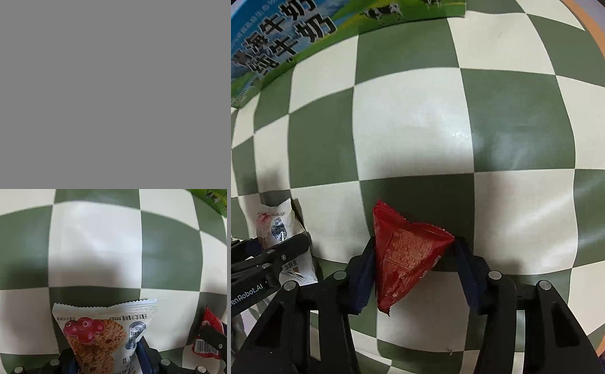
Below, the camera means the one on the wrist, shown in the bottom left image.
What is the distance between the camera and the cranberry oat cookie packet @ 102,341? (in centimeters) Estimated at 8.6cm.
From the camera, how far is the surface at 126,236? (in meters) That's 0.112m.
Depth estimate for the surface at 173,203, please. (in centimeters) I'd say 11.9cm.
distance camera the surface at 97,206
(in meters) It's 0.102m away.
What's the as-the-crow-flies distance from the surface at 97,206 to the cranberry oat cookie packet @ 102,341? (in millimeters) They're about 114mm apart.
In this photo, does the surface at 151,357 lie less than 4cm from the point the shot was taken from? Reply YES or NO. NO
